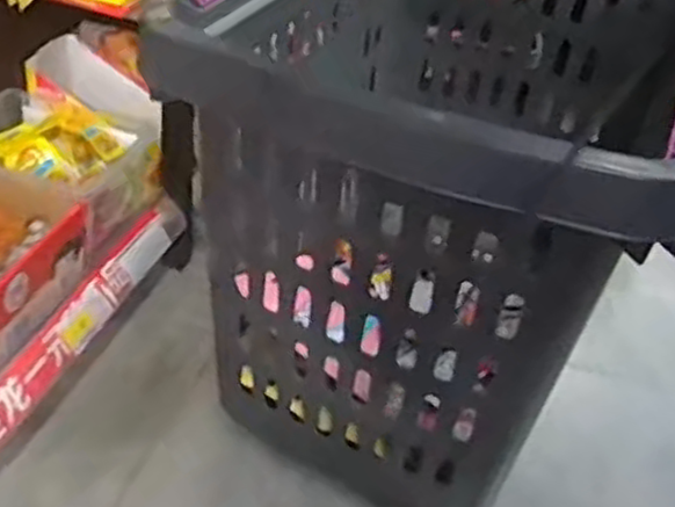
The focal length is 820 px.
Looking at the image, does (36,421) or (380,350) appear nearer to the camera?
(380,350)

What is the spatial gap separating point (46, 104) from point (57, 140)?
7.2 cm

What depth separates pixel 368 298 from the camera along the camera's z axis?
2.122 ft

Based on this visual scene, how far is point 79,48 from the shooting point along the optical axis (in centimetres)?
99.4

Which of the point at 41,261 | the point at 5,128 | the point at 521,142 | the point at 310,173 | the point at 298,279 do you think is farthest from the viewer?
the point at 5,128

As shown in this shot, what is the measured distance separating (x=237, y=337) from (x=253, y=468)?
5.71 inches

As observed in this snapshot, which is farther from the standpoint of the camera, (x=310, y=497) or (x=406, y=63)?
(x=406, y=63)

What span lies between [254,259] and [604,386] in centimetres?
53.3

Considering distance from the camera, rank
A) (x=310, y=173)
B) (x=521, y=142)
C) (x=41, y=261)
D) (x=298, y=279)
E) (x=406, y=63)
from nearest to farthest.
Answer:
1. (x=521, y=142)
2. (x=310, y=173)
3. (x=298, y=279)
4. (x=41, y=261)
5. (x=406, y=63)

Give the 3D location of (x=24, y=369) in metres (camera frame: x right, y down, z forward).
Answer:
(-0.296, 0.110, 0.763)

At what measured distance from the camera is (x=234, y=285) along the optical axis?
2.380 ft

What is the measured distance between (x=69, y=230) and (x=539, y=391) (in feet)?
1.545

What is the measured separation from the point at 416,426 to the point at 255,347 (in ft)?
0.531

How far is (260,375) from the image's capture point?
0.780m

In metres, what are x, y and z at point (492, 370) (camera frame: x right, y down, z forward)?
(0.121, 0.092, 0.660)

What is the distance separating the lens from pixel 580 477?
89.9 cm

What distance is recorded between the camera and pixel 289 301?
68.7 cm

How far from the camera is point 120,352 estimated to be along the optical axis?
0.923 m

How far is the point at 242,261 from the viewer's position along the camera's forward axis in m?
0.689

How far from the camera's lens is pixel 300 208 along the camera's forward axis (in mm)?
613

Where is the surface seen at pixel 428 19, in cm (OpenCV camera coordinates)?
(11.6, -30.1, 104.8)

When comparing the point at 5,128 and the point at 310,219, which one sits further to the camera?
the point at 5,128

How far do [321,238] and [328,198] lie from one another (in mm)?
41
